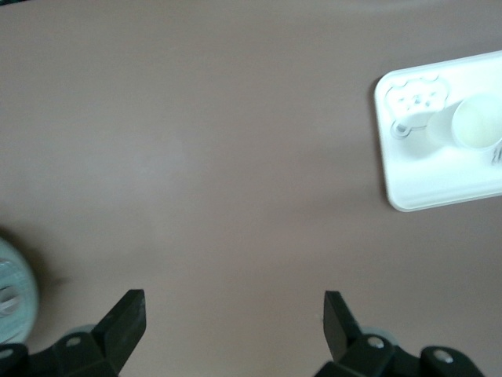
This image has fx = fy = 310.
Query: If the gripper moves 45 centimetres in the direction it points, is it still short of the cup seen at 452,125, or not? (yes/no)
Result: No
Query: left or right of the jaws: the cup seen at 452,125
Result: Right
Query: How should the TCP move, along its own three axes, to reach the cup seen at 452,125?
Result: Right 30.6 centimetres / up 13.6 centimetres / forward 29.8 centimetres
